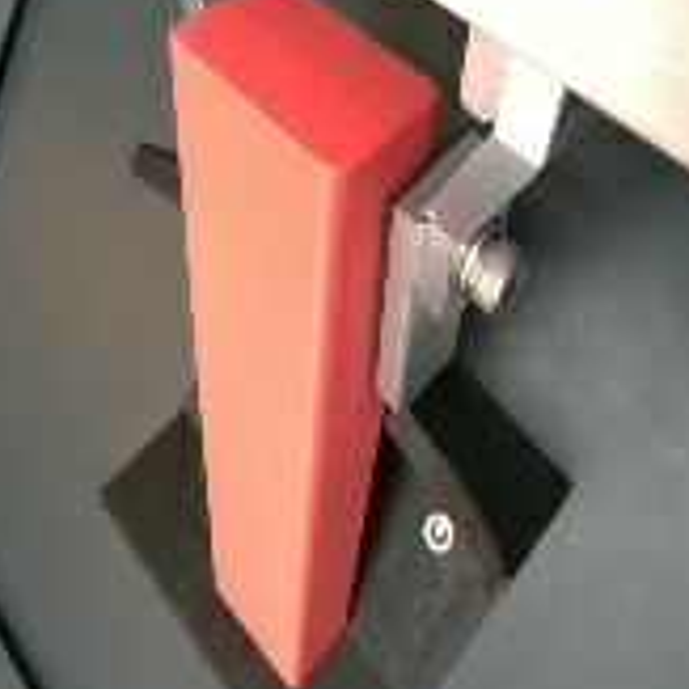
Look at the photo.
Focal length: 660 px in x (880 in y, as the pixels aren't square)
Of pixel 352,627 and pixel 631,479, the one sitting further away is pixel 352,627.
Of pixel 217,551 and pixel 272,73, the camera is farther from pixel 217,551.
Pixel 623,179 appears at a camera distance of 18.7 cm.
